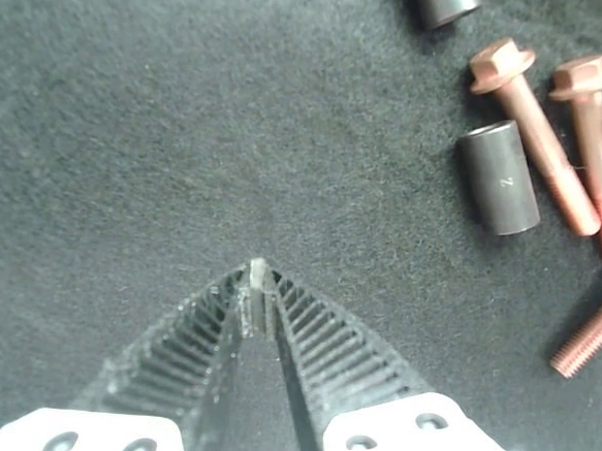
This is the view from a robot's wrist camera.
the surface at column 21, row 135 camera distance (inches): 5.2
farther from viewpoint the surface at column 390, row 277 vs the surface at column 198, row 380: surface at column 390, row 277
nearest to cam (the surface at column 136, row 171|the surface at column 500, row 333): surface at column 136, row 171
